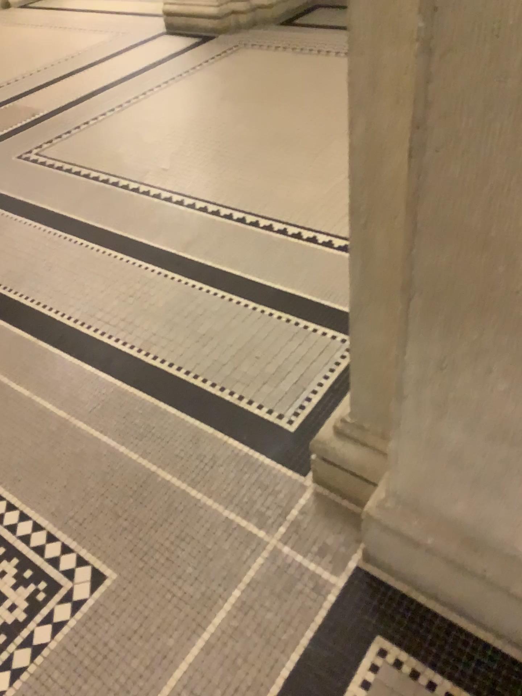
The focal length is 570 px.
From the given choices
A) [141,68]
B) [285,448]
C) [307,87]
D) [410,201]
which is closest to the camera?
[410,201]

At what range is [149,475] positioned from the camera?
171cm

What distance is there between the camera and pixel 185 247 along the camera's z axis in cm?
265

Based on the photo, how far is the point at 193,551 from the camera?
4.95ft

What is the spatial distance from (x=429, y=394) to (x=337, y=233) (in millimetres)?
1690

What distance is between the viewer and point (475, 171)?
27.3 inches

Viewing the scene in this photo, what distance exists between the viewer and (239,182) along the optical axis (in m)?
3.05

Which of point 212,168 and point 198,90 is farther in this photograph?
point 198,90

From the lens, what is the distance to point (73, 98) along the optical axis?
4473 millimetres

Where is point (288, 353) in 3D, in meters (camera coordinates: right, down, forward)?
(0.10, 0.05, 2.02)

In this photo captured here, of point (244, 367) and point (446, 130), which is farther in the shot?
point (244, 367)

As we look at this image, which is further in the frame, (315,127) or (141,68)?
(141,68)

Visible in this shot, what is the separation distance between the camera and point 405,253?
83 cm

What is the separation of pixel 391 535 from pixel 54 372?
136 centimetres

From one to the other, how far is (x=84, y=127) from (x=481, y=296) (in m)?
3.78

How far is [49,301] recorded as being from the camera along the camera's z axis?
2.45m

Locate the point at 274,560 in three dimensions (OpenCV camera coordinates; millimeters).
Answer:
(38, 565, 1470)

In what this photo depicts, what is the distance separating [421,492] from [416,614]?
0.36m

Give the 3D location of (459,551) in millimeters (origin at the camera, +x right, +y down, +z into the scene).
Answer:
(418, 442, 1193)

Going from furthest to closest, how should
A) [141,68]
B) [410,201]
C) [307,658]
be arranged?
[141,68] → [307,658] → [410,201]

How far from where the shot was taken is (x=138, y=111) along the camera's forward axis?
409cm

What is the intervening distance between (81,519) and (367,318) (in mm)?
1004

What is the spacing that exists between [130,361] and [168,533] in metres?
0.74
